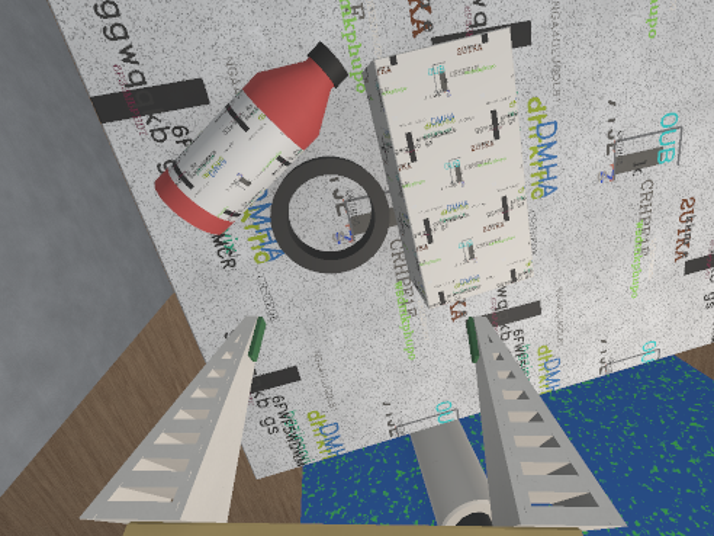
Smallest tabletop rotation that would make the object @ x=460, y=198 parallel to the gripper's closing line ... 77°
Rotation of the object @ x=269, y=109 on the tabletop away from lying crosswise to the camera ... 44°
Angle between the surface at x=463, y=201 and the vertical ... 90°
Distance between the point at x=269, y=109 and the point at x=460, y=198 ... 15 centimetres
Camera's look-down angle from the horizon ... 67°
